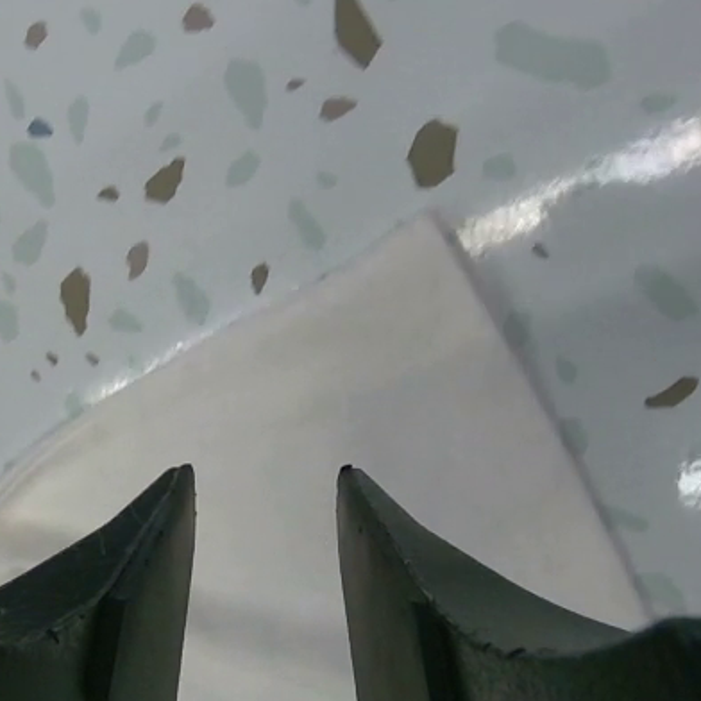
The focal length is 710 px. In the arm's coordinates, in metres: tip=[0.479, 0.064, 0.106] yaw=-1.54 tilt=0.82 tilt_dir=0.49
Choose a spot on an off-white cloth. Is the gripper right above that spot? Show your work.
Off-white cloth: pixel (385, 371)
Where the gripper would land: (383, 415)
Error right in the picture ≈ 0.001 m
Error up in the picture ≈ 0.015 m
Picture right, in the arm's axes = (cos(yaw), sin(yaw)) = (cos(-1.54), sin(-1.54)) = (0.031, -1.000)
Picture up, in the arm's axes = (-sin(yaw), cos(yaw)) = (1.000, 0.031)
Move = error right × picture right + error up × picture up = 0.001 × (0.031, -1.000) + 0.015 × (1.000, 0.031) = (0.015, -0.001) m
Target = tip + move = (0.479, 0.064) + (0.015, -0.001) = (0.494, 0.063) m
Distance to move = √(0.015² + (-0.001)²) = 0.015 m
Lined up (within 0.02 m)? 0.015 < 0.02, so yes
